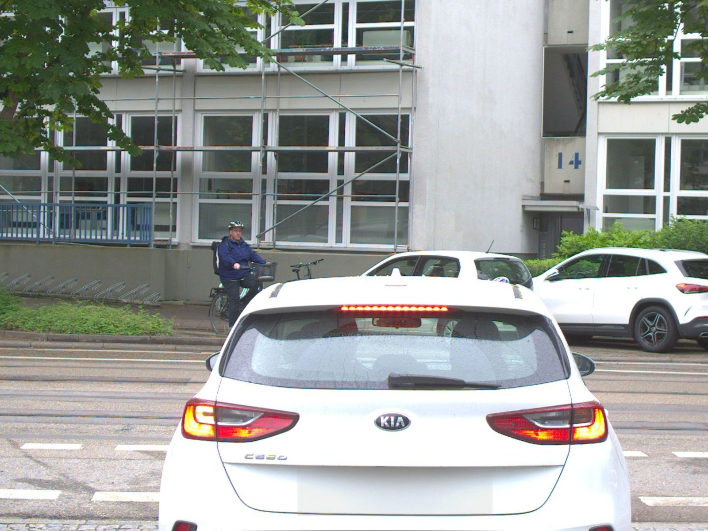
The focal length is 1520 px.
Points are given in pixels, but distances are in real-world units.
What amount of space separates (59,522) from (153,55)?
19625 millimetres

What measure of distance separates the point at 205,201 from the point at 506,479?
28.4 metres

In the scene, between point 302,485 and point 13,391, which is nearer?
point 302,485

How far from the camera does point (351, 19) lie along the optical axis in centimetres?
3191

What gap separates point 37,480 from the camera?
10165 mm

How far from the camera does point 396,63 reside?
104 feet

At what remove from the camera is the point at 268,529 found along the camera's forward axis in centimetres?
530

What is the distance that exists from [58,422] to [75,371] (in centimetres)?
435

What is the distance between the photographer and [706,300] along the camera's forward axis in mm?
22520

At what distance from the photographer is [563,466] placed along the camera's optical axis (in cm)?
528

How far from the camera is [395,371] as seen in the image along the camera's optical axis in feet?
17.9

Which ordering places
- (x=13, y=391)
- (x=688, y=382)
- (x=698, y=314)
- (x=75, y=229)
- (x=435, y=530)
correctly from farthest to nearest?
1. (x=75, y=229)
2. (x=698, y=314)
3. (x=688, y=382)
4. (x=13, y=391)
5. (x=435, y=530)

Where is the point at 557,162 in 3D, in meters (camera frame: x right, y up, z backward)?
(5.14, 2.59, -38.19)

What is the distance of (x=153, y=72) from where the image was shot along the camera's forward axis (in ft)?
93.1

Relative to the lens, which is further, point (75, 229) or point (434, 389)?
point (75, 229)

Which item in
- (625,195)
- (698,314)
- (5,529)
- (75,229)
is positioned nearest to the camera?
(5,529)

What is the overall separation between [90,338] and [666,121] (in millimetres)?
18942

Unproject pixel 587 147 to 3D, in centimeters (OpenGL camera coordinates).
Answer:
(583, 293, -3780)

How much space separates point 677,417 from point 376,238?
18168mm

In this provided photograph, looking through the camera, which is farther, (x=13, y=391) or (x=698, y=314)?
(x=698, y=314)

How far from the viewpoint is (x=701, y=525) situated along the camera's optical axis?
933 centimetres

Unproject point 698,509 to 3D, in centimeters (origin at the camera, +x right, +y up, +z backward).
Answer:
(219, -154, -966)

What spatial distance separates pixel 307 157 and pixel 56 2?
49.5ft
